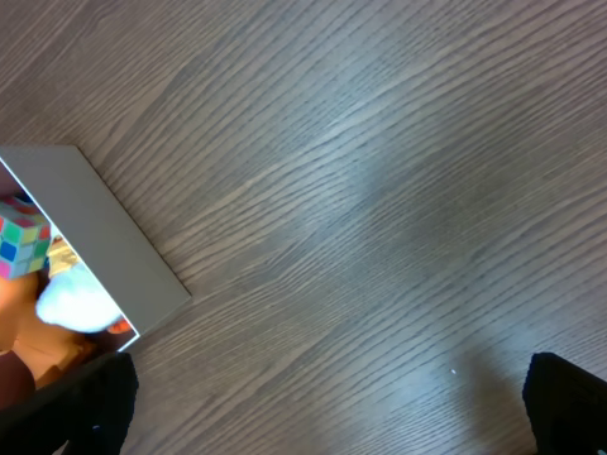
Operator: What's the horizontal offset of the colourful cube at pixel x=5, y=240 from the tool tip in this view in centimetres? Reply in plain English.
Robot: Estimate: 29.3 centimeters to the left.
Operator: What's the horizontal offset of the matt white cardboard container at pixel x=42, y=169 from the tool tip in this view in centimetres? Reply in plain English.
Robot: Estimate: 24.2 centimeters to the left.
Operator: Please estimate how far the matt white cardboard container at pixel x=42, y=169 lies ahead of the gripper tips along its pointing axis. Report lengths in centimetres. Reply in plain English.
Robot: I'd say 26.1 centimeters.
